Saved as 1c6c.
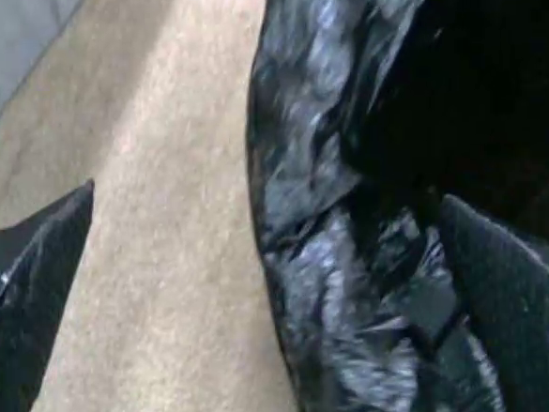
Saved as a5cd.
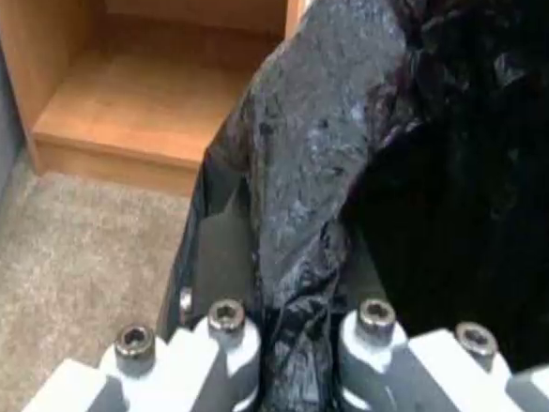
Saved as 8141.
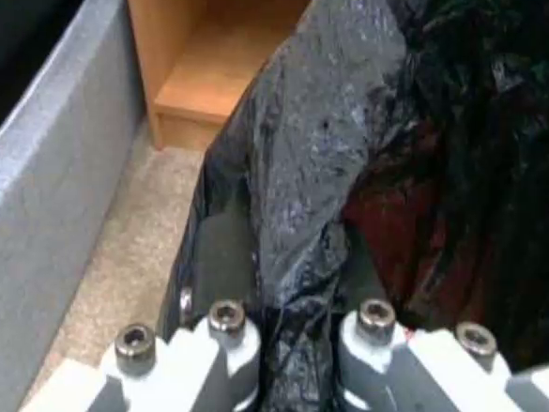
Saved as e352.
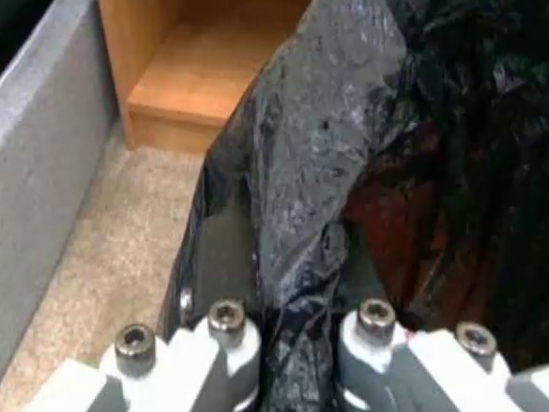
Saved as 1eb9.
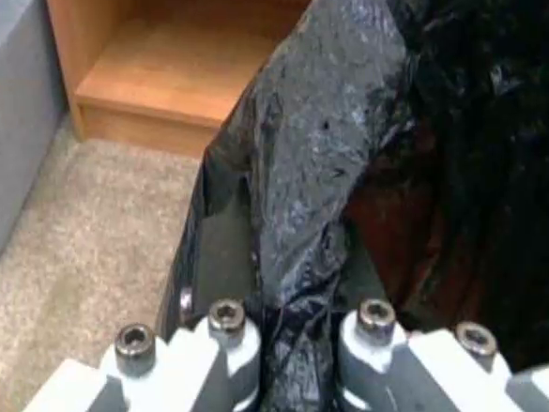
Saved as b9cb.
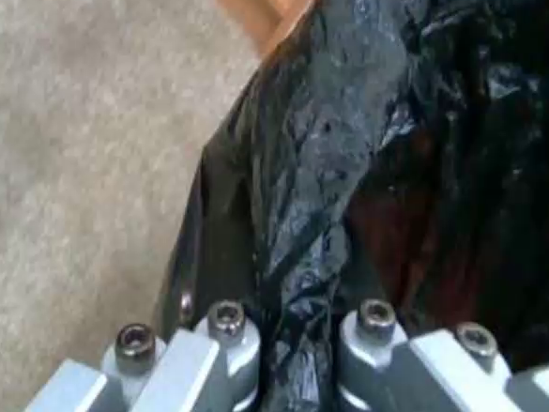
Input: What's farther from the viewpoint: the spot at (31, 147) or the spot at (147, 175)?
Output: the spot at (147, 175)
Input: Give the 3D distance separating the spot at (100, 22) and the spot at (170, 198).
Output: 6.4in
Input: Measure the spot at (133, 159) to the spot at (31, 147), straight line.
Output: 3.8in
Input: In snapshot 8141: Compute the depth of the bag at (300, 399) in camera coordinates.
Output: 3.6in
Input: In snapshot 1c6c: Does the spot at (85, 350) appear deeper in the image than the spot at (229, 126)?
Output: nope
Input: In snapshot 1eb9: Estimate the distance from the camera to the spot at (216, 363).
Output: 3.2in
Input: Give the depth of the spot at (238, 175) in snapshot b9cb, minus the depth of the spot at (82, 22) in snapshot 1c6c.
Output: -14.5in
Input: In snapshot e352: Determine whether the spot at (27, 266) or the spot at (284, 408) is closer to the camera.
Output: the spot at (284, 408)
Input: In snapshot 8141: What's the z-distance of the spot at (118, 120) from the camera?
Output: 24.6in
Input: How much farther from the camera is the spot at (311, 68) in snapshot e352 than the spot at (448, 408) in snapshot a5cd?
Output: 1.8in
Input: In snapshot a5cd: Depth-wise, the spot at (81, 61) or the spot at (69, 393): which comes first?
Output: the spot at (69, 393)
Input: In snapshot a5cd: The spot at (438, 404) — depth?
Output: 3.0in
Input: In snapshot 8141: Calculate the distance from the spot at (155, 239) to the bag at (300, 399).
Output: 21.4in
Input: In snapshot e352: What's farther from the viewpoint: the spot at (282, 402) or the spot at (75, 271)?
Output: the spot at (75, 271)
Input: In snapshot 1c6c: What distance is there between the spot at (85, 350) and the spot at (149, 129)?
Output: 6.7in
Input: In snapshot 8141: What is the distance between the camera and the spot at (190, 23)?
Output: 29.3in
